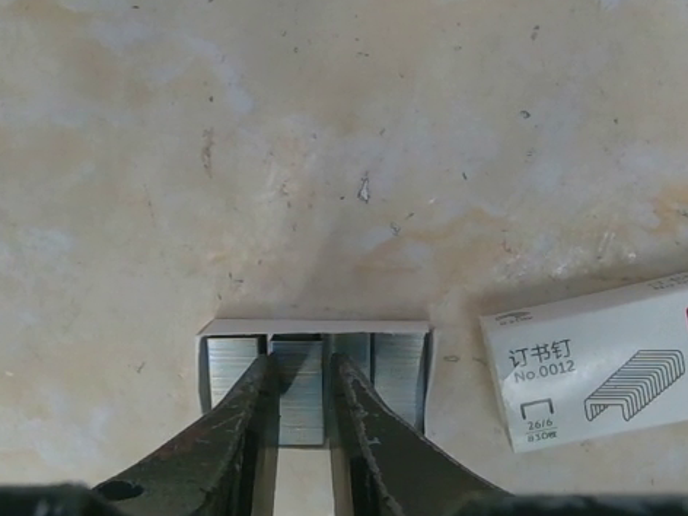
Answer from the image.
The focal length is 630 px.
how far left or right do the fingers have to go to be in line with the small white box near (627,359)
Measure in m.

0.071 m to the right

